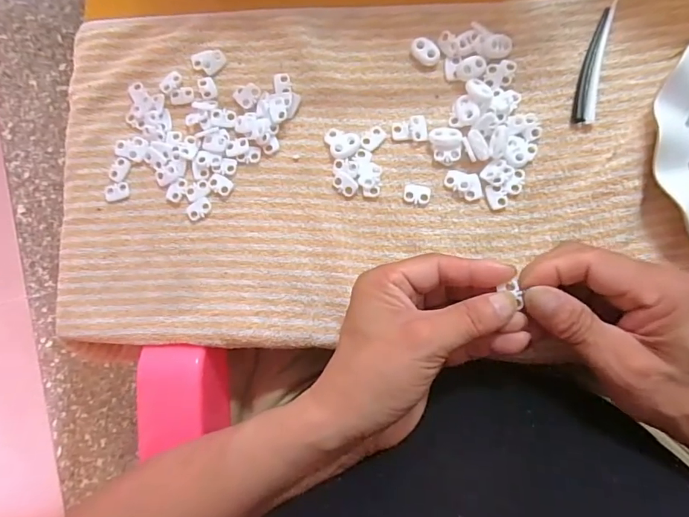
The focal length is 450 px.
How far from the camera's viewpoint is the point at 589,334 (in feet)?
0.818

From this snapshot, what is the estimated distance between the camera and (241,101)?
33.0 cm

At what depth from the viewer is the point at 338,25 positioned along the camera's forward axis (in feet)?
1.103

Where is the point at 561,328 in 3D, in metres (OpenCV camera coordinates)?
(0.119, 0.039, 0.256)

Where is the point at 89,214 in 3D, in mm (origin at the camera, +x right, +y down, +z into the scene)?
(-191, -33, 329)

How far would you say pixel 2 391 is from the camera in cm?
123.2

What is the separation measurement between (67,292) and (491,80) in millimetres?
344

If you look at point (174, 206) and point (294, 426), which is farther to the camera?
point (174, 206)

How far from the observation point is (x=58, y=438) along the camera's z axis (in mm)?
792

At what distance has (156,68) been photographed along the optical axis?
1.113 feet

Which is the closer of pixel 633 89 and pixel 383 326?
pixel 383 326

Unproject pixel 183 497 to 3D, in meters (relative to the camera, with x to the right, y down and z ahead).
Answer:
(-0.097, 0.144, 0.266)

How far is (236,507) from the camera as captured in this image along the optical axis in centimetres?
25.1

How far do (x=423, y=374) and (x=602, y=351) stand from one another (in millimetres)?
97

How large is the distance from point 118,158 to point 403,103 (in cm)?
21.6

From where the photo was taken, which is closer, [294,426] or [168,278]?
[294,426]

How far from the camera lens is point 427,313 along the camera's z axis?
0.808ft

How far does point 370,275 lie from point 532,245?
0.401 ft

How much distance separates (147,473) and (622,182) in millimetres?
358

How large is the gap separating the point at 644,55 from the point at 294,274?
28.7 centimetres

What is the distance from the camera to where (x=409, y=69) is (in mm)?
334
